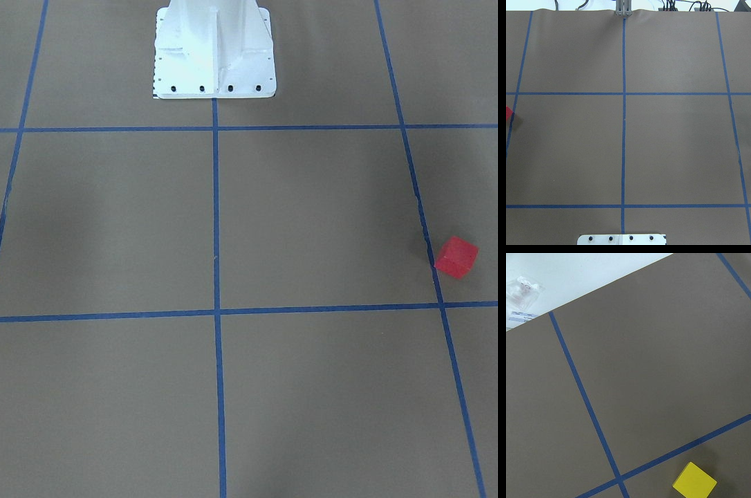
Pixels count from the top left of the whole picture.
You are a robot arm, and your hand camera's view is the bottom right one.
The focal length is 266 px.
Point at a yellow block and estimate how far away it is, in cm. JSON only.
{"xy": [694, 485], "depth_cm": 42.4}
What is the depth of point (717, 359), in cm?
52.8
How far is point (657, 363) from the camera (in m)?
0.541
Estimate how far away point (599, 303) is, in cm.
59.8
